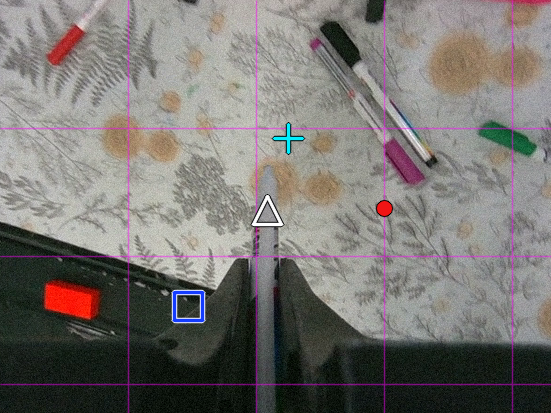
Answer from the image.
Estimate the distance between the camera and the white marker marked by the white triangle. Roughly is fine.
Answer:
15 centimetres
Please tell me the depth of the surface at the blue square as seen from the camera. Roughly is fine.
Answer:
38 centimetres
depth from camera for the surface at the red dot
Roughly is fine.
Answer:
34 centimetres
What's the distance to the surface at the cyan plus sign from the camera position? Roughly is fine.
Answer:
34 centimetres
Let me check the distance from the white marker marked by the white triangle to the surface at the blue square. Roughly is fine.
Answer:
26 centimetres
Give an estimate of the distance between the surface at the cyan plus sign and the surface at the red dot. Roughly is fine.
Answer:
10 centimetres
